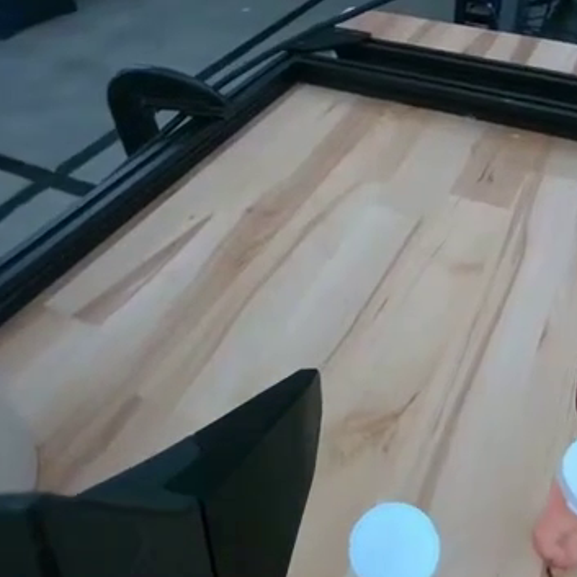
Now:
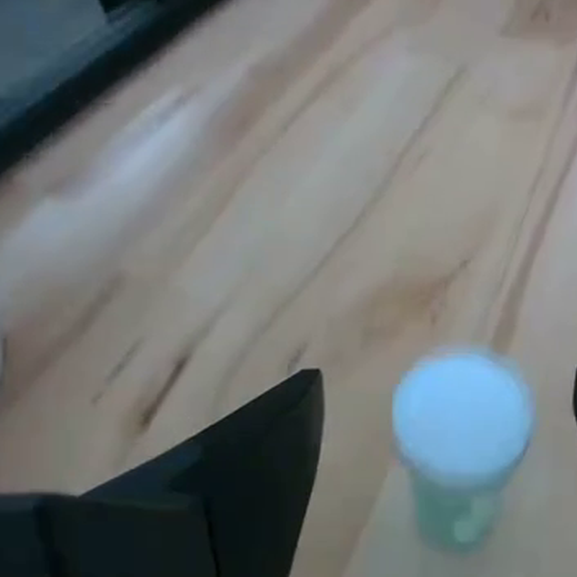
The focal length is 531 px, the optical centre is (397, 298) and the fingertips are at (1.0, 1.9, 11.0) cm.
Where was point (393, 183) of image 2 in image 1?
[360, 324]
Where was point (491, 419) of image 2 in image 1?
[412, 553]
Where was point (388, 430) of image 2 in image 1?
[345, 550]
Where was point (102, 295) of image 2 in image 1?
[119, 414]
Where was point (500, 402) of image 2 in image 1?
[419, 542]
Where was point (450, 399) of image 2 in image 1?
[387, 539]
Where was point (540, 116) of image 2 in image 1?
[479, 271]
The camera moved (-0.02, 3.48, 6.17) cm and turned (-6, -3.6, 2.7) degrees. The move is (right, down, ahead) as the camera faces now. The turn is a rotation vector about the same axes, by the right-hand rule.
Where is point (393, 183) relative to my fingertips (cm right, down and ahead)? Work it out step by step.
Match in image 1: (360, 324)
Lens distortion: small
Without the rotation = (360, 324) rotated by (6, 3.6, -2.7) degrees = (393, 269)
Parallax in y = 269 − 183 = 86 px
Pixels from centre = 269 − 298 = -29 px
Depth = (focal length × move down − pixels from centre × move ahead) ÷ parallax = (531 × 3.48 − (-29) × 6.17) ÷ 86 = (1847.88 − (-178.93)) ÷ 86 = 2026.81 ÷ 86 = 23.6 cm
Right of the camera = (x − centre x) × depth ÷ focal length = (393 − 397) × 23.6 ÷ 531 = -0.2 cm
Down from the camera = (y − centre y) × depth ÷ focal length = (183 − 298) × 23.6 ÷ 531 = -5.1 cm
From the fingertips = (right, down, depth) − fingertips = (-0.2, -5.1, 23.6) − (1.0, 1.9, 11.0) = (-1.2, -7.0, 12.6) cm
Between the fingers? no
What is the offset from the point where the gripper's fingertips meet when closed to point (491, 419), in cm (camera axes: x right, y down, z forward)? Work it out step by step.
Match in image 1: (412, 553)
Lens distortion: small
Without the rotation = (412, 553) rotated by (6, 3.6, -2.7) degrees = (454, 487)
Parallax in y = 487 − 419 = 68 px
Pixels from centre = 487 − 298 = 189 px
Depth = (focal length × move down − pixels from centre × move ahead) ÷ parallax = (531 × 3.48 − 189 × 6.17) ÷ 68 = (1847.88 − 1166.13) ÷ 68 = 681.75 ÷ 68 = 10.0 cm
Right of the camera = (x − centre x) × depth ÷ focal length = (491 − 397) × 10.0 ÷ 531 = 1.8 cm
Down from the camera = (y − centre y) × depth ÷ focal length = (419 − 298) × 10.0 ÷ 531 = 2.3 cm
From the fingertips = (right, down, depth) − fingertips = (1.8, 2.3, 10.0) − (1.0, 1.9, 11.0) = (0.8, 0.4, -1.0) cm
Between the fingers? yes
